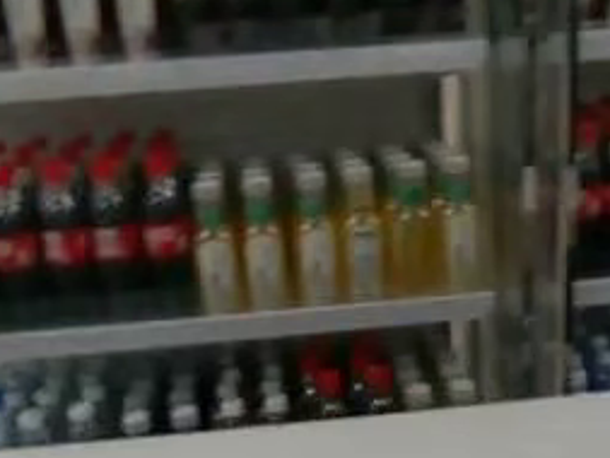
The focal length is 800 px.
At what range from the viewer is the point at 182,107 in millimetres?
1406

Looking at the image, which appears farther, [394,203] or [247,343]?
[247,343]

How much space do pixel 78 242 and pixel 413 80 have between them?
678 millimetres

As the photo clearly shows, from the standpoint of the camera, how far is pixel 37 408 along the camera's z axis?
1191 millimetres

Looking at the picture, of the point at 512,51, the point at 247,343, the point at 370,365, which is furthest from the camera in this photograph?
the point at 247,343

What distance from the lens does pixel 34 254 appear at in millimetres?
1131

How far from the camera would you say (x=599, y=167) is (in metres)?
1.19

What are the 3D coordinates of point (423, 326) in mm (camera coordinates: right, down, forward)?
(212, 176, 1416)

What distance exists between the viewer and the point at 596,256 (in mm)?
1211

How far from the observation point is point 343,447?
59.9 cm

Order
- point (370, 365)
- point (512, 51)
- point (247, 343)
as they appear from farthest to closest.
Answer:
point (247, 343)
point (370, 365)
point (512, 51)

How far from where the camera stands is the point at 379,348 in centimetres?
131.9

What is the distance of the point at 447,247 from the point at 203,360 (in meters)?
0.48

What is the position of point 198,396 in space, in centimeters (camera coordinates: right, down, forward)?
(-17.3, 27.4, 128.3)

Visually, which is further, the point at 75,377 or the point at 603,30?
the point at 75,377

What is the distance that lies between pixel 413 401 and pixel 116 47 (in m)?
0.67

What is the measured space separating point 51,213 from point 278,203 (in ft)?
1.05

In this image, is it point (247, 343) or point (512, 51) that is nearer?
point (512, 51)

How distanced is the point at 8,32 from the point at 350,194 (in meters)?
0.52

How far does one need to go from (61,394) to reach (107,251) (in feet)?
0.92

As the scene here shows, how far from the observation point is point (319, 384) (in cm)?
119.7

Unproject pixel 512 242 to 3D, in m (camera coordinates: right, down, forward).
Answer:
(0.292, 0.020, 1.120)

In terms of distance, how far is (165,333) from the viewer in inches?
44.92
